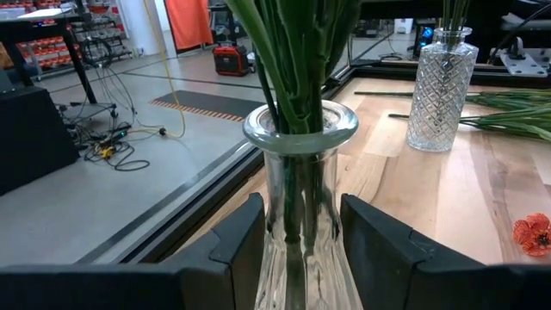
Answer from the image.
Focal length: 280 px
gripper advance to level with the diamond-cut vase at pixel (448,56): 0.21 m
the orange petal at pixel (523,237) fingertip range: 0.21 m
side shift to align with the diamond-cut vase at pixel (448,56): right: 0.17 m
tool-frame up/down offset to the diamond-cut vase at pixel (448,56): up: 0.06 m
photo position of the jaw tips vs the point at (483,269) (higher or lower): higher
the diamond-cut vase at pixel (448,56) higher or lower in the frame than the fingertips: higher
